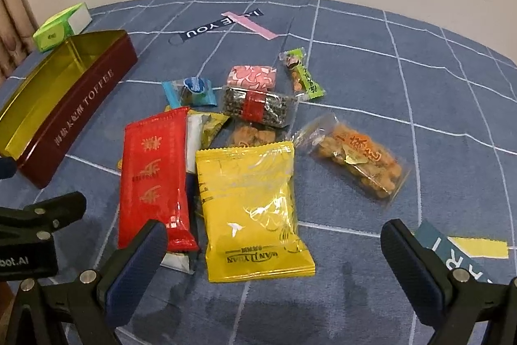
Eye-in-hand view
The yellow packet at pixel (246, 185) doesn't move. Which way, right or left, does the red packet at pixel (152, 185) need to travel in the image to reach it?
right
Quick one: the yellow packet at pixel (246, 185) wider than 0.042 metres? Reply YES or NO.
YES
